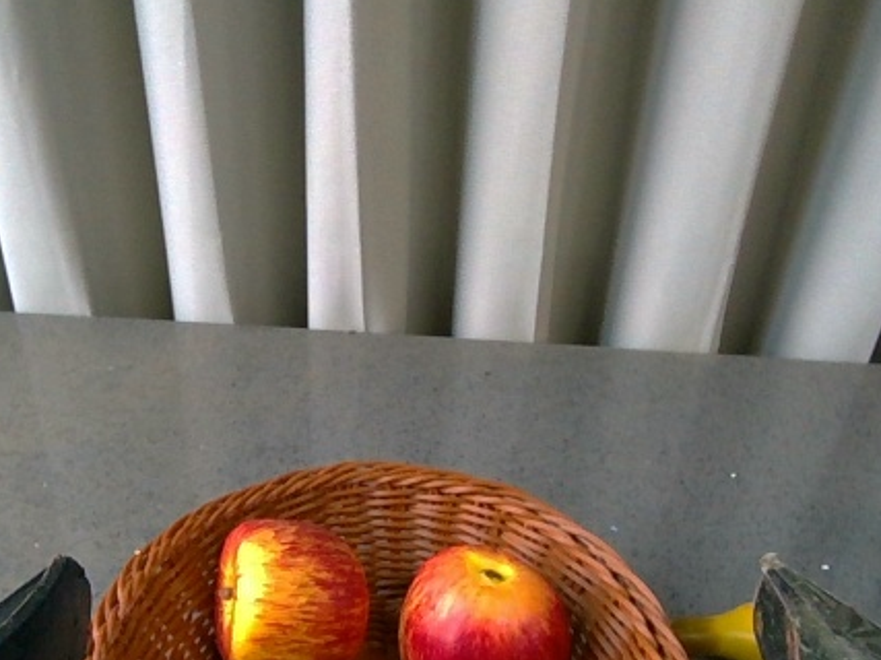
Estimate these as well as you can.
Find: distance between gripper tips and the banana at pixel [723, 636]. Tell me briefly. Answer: My estimate: 13.8 inches.
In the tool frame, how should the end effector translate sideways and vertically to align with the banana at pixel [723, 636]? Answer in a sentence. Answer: Move 6.9 inches right and 8.6 inches down.
